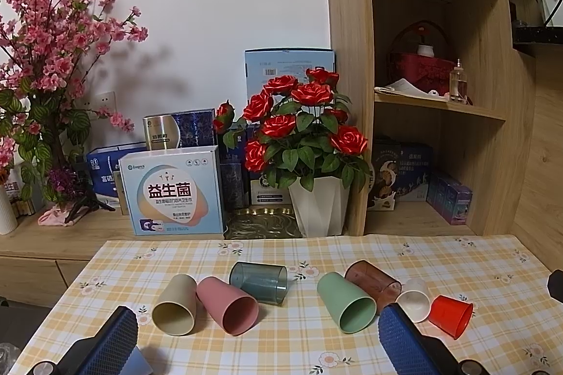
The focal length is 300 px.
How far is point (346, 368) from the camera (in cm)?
39.3
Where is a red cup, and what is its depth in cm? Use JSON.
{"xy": [451, 315], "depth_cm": 40.1}
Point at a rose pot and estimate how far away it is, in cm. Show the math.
Pixel: (321, 208)
Opposite edges: (294, 210), (347, 204)
Apparent size = sqrt((347 - 294)^2 + (210 - 204)^2) = 53 px
Actual size: about 13.3 cm
Distance = focal length * actual size / apparent size = 300 * 13.3 / 53 = 75.3 cm
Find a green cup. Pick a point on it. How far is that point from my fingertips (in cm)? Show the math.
Where the fingertips would meet: at (255, 298), depth: about 13.1 cm
Green cup: at (354, 313), depth: about 48.4 cm
Ahead = object depth - fingertip depth = 48.4 - 13.1 = 35.3 cm
Right of the fingertips: about 17.0 cm
Down from the fingertips: about 12.6 cm
Distance = sqrt(ahead^2 + right^2 + down^2) = sqrt(35.3^2 + 17.0^2 + 12.6^2) = 41.2 cm
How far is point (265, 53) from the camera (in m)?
0.802
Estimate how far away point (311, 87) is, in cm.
54.1
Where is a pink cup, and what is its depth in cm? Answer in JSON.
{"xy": [227, 304], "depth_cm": 44.4}
